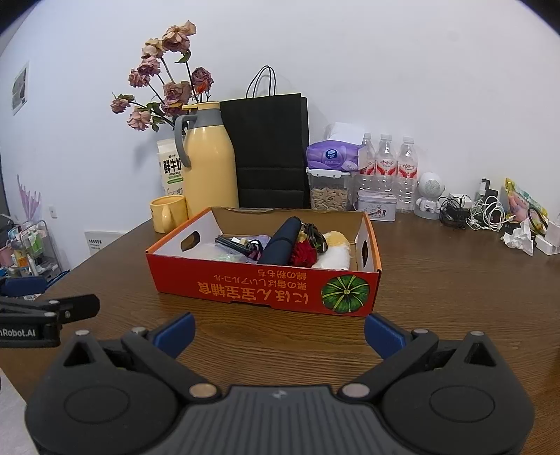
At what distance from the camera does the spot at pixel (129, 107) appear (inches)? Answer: 31.5
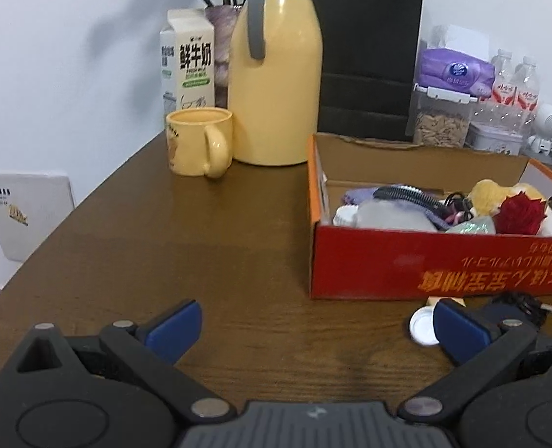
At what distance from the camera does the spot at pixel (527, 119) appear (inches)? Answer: 24.7
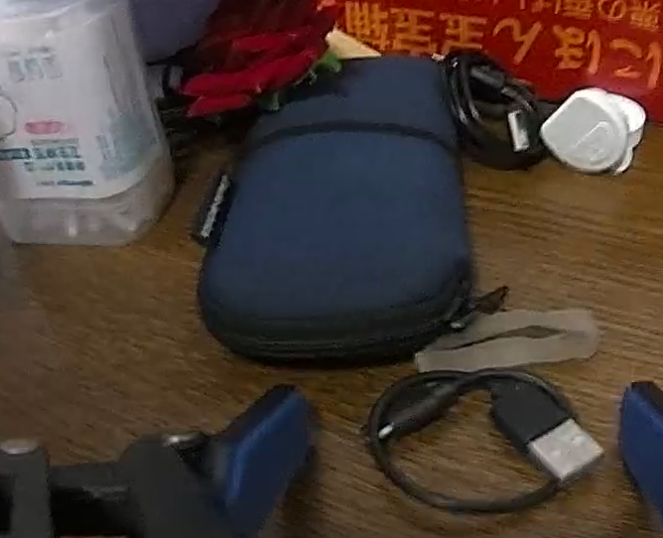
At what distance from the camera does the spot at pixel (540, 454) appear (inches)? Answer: 5.9
